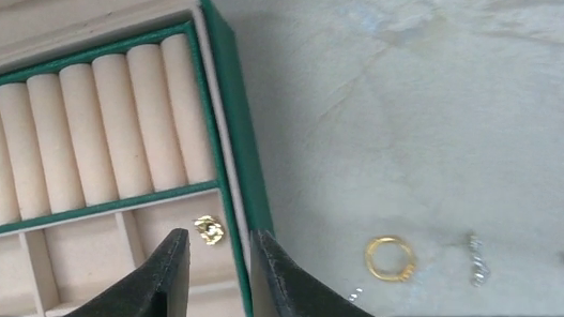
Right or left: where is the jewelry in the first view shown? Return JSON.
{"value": "right"}
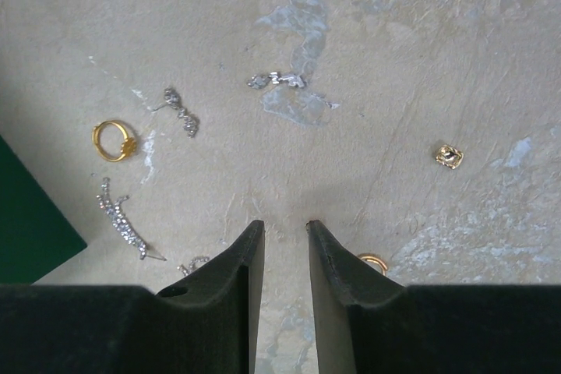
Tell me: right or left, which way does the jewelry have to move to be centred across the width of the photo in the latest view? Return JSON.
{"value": "right"}
